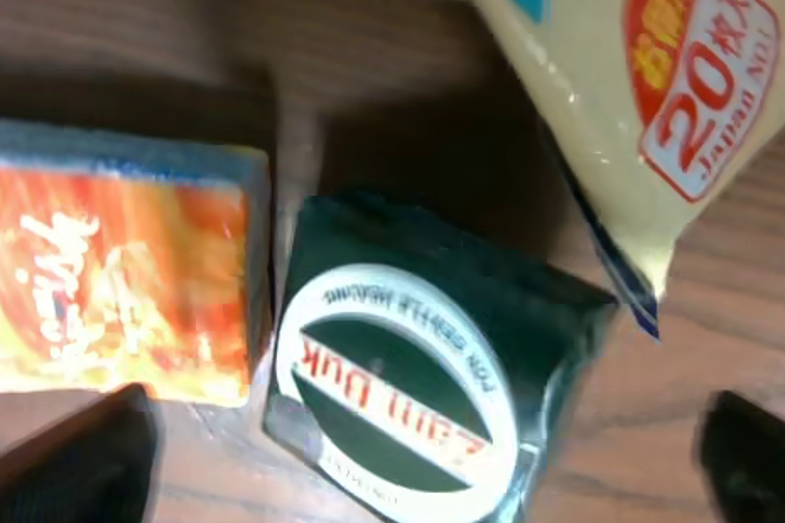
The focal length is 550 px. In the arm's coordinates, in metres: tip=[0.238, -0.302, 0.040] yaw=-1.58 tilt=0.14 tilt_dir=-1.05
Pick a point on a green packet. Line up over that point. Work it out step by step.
Green packet: at (441, 333)
Going straight down, the gripper lands at: (435, 411)
Offset right in the picture ≈ 0.002 m
Offset up in the picture ≈ 0.013 m
Picture right, in the arm's axes = (cos(yaw), sin(yaw)) = (cos(-1.58), sin(-1.58)) = (-0.009, -1.000)
Picture up, in the arm's axes = (-sin(yaw), cos(yaw)) = (1.000, -0.009)
Move = offset right × picture right + offset up × picture up = 0.002 × (-0.009, -1.000) + 0.013 × (1.000, -0.009) = (0.013, -0.002) m
Target = tip + move = (0.238, -0.302) + (0.013, -0.002) = (0.251, -0.304) m
Distance to move = √(0.013² + (-0.002)²) = 0.013 m
Lined up to begin with (within 0.02 m)? 0.013 < 0.02, so yes
